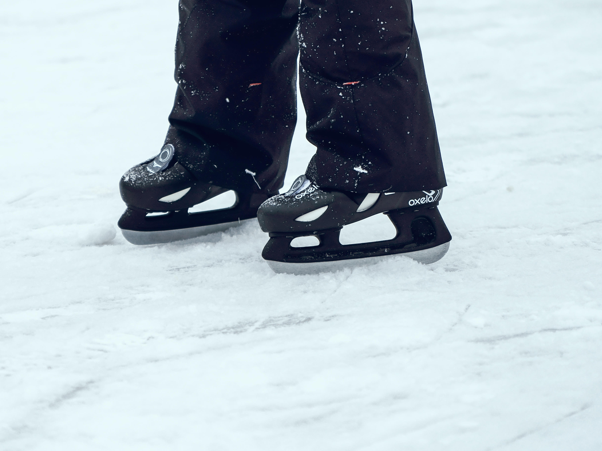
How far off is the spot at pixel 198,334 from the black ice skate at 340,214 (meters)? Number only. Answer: 0.24
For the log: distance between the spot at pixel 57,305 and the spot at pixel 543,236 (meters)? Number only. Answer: 0.64
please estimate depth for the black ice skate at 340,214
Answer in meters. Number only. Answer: 1.49
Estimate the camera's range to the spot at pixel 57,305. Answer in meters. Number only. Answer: 1.47
